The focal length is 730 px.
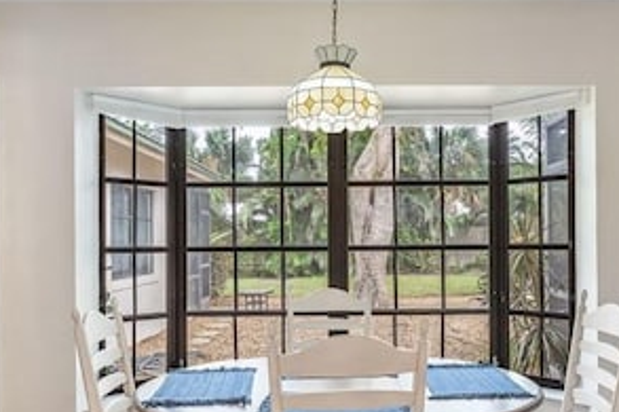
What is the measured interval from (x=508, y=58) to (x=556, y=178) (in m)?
0.69

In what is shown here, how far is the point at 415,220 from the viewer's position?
4.03 meters

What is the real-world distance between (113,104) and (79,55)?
29cm

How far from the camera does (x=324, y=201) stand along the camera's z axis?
4059mm

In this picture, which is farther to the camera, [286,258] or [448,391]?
[286,258]

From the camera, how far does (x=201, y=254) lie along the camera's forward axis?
4.08 meters

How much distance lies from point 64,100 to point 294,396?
2263mm

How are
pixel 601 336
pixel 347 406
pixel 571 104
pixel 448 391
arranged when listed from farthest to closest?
pixel 571 104 > pixel 601 336 > pixel 448 391 > pixel 347 406

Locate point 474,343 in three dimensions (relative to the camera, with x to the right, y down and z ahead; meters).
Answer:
(0.92, 0.77, 4.00)

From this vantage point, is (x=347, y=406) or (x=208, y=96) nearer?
(x=347, y=406)

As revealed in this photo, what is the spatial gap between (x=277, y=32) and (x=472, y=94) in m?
1.04

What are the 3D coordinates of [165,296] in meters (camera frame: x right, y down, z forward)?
(-0.79, 0.51, 4.05)

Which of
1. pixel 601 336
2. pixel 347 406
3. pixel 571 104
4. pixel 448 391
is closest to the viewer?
pixel 347 406

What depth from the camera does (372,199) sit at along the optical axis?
4054mm

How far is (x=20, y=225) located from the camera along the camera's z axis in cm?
355

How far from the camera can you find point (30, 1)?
3.58m

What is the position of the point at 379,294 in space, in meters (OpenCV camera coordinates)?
(0.39, 0.50, 4.03)

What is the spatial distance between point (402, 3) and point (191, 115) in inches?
51.4

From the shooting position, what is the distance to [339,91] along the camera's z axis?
8.75 feet

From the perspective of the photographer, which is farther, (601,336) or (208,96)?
(208,96)

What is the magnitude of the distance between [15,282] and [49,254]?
0.68 ft

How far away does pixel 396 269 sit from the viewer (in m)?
4.02

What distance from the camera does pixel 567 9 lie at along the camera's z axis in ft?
11.6
